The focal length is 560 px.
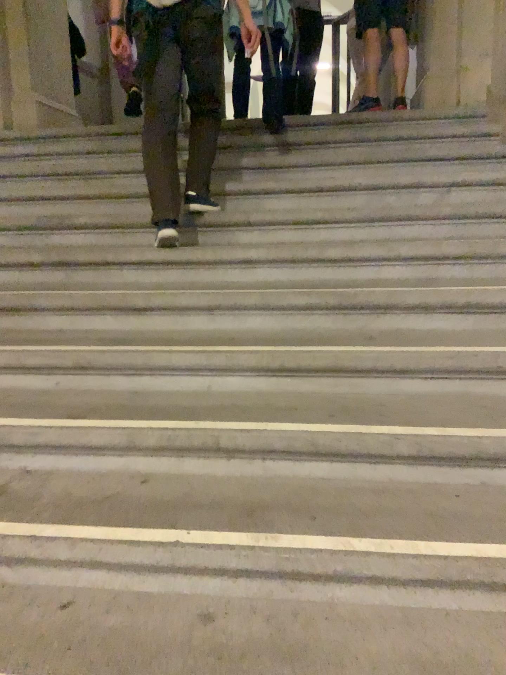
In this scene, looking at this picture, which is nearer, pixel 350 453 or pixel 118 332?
pixel 350 453

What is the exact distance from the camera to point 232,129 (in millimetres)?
3586

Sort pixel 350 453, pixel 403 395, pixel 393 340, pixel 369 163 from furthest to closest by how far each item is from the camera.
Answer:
pixel 369 163 > pixel 393 340 > pixel 403 395 > pixel 350 453

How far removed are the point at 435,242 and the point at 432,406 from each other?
37.9 inches

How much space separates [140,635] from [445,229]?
2013 mm

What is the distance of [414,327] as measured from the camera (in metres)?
1.95

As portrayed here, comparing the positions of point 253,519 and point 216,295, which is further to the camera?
point 216,295

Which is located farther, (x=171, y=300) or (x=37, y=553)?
(x=171, y=300)

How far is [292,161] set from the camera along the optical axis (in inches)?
124

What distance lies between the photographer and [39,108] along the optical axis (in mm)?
4324

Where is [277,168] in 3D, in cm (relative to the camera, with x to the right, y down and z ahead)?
(14, -88, 309)

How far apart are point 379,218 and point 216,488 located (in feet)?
5.22

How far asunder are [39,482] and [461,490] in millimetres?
1156

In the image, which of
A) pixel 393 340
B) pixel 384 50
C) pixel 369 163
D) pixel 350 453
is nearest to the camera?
pixel 350 453

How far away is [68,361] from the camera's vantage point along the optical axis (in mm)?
1979

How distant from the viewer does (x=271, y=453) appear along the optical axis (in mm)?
1597

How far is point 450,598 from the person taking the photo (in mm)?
1260

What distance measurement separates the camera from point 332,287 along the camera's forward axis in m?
2.23

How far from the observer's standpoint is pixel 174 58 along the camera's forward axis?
98.3 inches

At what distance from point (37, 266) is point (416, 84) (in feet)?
9.32

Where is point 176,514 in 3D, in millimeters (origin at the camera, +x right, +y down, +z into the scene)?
(-190, 464, 1423)

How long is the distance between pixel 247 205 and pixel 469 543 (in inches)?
78.6

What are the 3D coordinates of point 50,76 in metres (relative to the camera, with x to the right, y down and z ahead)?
(-1.61, -2.03, 4.51)
